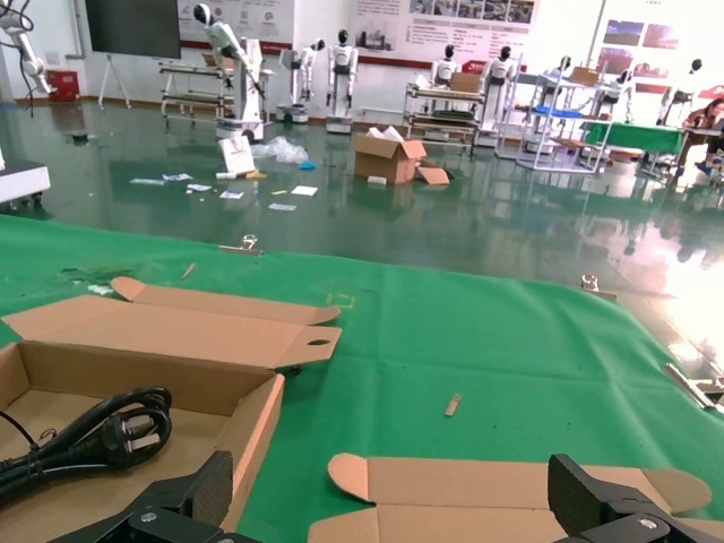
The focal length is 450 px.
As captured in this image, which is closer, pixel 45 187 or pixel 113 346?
pixel 113 346

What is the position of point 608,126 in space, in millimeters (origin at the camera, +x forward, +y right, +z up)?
(4983, 2764, 1685)

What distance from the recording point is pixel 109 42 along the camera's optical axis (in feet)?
17.950

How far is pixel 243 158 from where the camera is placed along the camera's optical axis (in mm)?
3984

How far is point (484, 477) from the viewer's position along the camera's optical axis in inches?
14.38

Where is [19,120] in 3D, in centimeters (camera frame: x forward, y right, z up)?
(482.6, -379.6, 169.8)

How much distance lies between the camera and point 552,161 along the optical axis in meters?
5.317

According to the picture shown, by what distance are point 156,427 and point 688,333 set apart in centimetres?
265.0

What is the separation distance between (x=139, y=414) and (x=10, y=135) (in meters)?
5.363

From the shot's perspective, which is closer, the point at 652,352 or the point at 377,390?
the point at 377,390

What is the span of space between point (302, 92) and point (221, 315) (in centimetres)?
590.3

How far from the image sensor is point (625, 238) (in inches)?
138.31

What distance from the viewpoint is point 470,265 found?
2789 millimetres

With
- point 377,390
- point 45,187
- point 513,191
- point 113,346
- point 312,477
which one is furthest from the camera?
point 513,191

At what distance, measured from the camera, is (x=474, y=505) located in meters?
0.338

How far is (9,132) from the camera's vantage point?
439.1 cm

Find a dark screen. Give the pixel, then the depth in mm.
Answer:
(130, 25), 5411 mm

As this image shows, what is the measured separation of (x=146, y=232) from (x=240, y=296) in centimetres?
242.5
